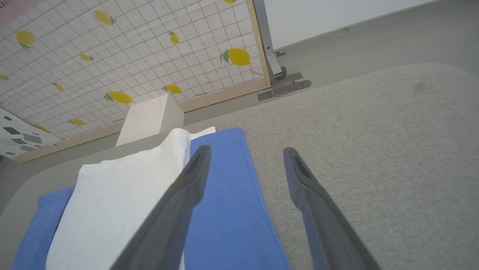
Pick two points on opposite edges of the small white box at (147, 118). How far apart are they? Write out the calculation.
True size ≈ 27.3 cm
Opposite edges: (122, 127), (180, 109)
Size in the image = sqrt((180 - 122)^2 + (127 - 109)^2) = 61 px
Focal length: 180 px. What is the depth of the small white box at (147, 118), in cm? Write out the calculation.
Distance = focal length * true size / size in the image = 180 * 27.3 / 61 = 80.6 cm
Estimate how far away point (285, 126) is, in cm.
29.9
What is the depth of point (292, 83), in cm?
85.1
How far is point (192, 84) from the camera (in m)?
0.843
